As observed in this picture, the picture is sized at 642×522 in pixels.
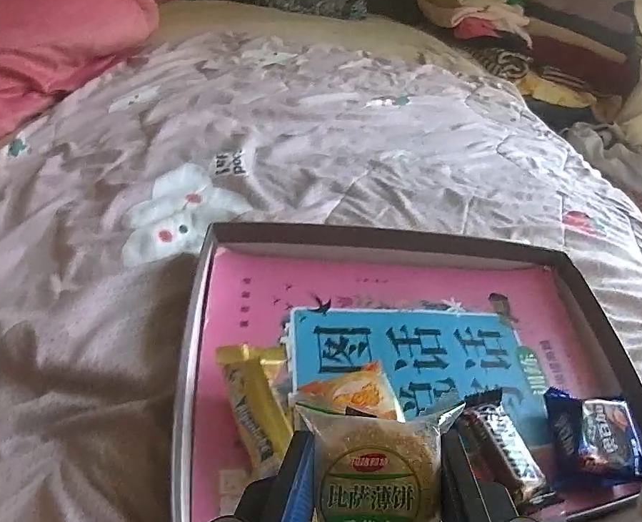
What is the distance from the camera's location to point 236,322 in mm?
283

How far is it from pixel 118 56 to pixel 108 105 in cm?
25.9

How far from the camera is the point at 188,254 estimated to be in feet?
1.045

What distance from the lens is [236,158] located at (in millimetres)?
431

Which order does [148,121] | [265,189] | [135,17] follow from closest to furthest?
[265,189], [148,121], [135,17]

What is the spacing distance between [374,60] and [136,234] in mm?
723

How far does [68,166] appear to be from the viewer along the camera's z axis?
420mm

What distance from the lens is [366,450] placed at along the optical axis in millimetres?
101

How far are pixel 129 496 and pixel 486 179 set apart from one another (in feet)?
1.687

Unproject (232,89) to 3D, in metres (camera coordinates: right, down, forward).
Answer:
(-0.136, -0.257, 0.616)

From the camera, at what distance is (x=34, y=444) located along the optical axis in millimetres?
198

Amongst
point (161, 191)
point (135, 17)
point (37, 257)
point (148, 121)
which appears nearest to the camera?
point (37, 257)

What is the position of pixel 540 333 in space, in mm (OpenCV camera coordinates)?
(170, 53, 309)

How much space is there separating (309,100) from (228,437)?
0.526m

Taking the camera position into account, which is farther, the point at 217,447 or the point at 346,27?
the point at 346,27

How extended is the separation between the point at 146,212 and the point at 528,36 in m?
1.672

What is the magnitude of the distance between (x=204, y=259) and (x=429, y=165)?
0.340 m

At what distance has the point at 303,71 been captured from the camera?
73.5 cm

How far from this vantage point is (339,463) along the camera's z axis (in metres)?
0.102

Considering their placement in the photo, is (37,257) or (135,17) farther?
(135,17)

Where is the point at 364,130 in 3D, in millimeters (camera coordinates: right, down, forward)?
(55, -179, 582)

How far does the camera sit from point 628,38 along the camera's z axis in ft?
4.631

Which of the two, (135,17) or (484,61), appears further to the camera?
(484,61)
